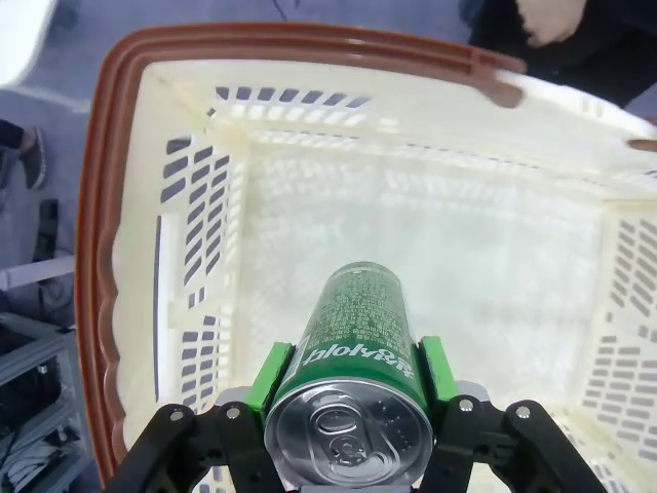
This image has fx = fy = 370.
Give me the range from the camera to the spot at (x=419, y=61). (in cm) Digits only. 11.0
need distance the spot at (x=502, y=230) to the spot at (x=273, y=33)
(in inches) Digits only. 10.6
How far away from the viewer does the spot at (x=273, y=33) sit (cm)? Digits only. 10.9
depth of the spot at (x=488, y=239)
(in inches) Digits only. 12.2
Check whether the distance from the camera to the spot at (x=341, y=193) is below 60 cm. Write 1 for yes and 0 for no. 1
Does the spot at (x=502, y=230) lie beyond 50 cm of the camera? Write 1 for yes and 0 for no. 0
